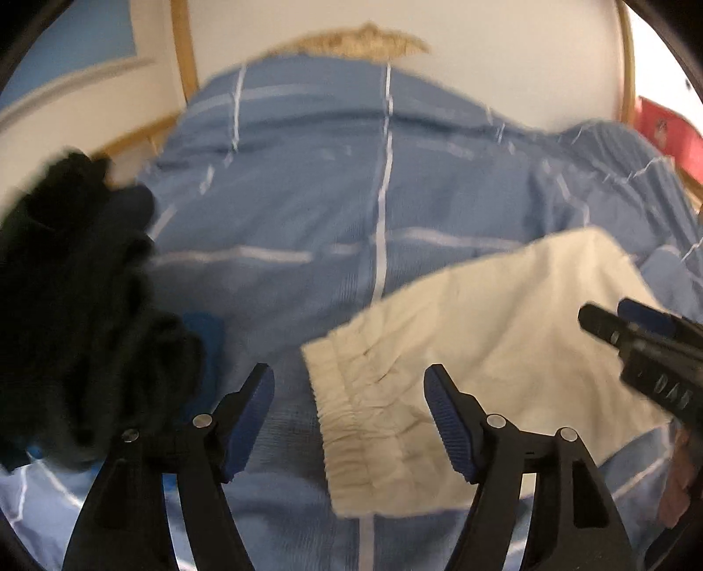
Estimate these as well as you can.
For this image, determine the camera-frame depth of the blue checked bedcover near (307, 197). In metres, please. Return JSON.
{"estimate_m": 0.303}
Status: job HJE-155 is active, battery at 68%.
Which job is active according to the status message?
HJE-155
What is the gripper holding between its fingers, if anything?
Nothing
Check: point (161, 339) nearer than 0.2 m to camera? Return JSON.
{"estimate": true}
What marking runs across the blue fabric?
White lines in a grid
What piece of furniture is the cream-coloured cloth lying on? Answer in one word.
Bed
